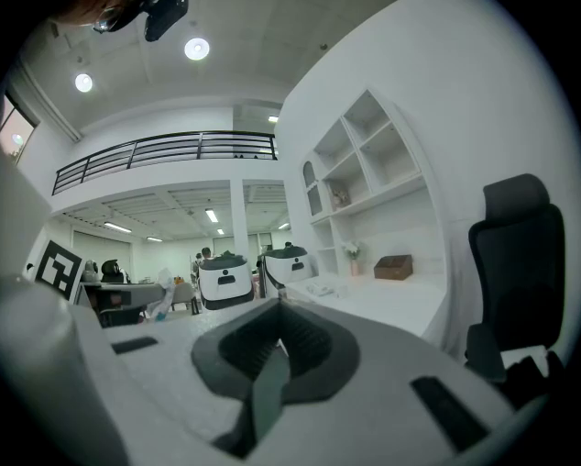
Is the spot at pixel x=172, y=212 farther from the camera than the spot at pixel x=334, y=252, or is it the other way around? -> the spot at pixel x=172, y=212
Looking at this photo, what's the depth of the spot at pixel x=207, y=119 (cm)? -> around 231 centimetres
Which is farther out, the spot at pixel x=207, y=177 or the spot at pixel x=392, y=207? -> the spot at pixel x=207, y=177
